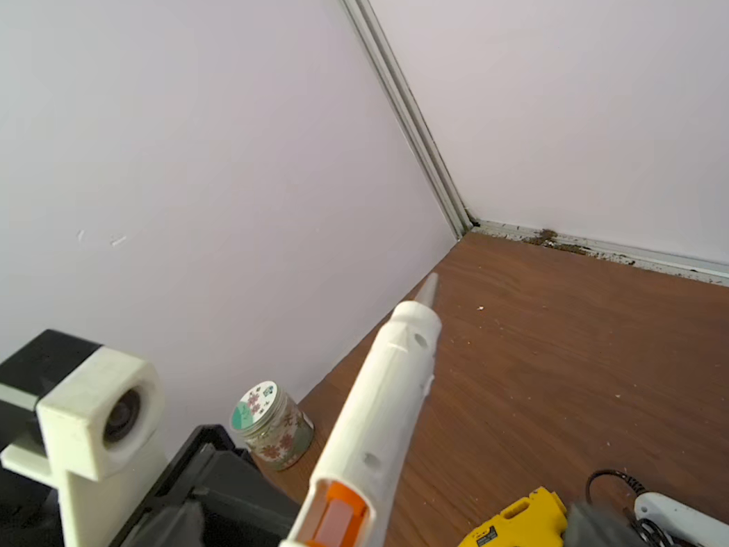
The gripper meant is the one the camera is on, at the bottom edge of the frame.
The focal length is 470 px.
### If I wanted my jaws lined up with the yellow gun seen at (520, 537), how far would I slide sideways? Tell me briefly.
5.3 in to the right, approximately.

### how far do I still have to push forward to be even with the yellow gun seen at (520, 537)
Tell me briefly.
8.0 in.

